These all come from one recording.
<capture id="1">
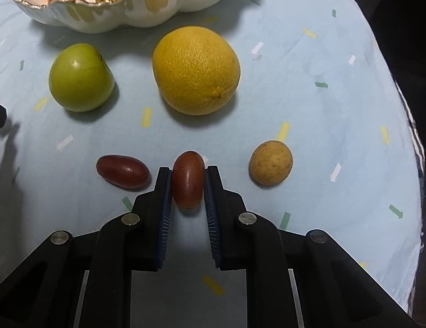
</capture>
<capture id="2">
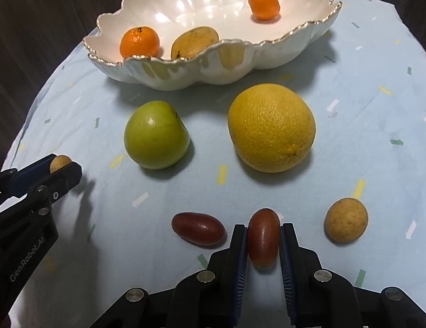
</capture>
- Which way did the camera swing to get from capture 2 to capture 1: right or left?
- right
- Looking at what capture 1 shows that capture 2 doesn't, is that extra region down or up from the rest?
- down
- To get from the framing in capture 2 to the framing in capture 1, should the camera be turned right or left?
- right
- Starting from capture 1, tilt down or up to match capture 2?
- up
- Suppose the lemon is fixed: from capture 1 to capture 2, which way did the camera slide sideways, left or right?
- left
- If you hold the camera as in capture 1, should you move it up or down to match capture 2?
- up
